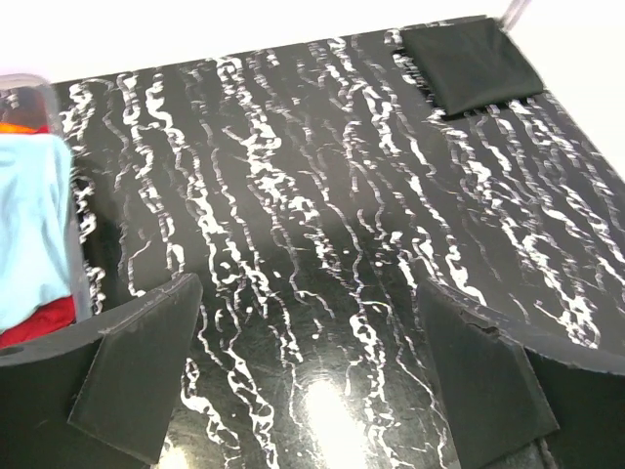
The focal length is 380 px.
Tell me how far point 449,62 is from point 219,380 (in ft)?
2.227

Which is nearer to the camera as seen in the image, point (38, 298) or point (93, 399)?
point (93, 399)

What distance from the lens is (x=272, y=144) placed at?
0.595 meters

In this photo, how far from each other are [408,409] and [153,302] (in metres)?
0.428

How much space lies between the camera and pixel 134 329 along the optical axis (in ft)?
0.313

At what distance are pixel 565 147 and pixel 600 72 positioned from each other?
164 mm

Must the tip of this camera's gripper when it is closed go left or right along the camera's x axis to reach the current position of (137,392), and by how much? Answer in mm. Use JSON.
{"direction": "left", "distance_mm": 44}

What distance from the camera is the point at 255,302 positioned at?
0.487m

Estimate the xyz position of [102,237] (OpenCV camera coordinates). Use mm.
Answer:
(-277, 0, 493)

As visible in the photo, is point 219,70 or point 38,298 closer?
point 38,298

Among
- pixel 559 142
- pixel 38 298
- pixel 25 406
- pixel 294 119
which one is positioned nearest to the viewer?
pixel 25 406

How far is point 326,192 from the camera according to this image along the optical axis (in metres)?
0.571

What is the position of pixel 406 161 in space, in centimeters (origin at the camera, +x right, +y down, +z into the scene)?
(15.1, -12.4, 61.8)

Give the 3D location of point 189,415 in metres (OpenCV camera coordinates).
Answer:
(-0.139, 0.199, 0.422)

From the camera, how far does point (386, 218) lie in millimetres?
567

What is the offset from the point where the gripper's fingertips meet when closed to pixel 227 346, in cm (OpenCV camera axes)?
(-10.3, 11.2, 31.0)

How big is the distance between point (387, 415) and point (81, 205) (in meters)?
0.478

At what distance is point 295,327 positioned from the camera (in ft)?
1.575

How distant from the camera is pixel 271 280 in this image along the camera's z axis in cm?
50.2

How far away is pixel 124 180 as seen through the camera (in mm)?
533

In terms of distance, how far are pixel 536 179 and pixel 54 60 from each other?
0.785 metres

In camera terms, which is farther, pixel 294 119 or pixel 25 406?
pixel 294 119

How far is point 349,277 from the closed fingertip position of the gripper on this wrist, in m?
0.374

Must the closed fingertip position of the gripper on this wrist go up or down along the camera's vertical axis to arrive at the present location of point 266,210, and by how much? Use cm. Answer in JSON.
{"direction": "up", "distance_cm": 5.9}

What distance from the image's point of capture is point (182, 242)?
1.660ft

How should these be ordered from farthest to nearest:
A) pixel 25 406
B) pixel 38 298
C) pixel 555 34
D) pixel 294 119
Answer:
pixel 555 34 > pixel 294 119 > pixel 38 298 > pixel 25 406

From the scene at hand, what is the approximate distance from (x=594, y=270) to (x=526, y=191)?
0.156m
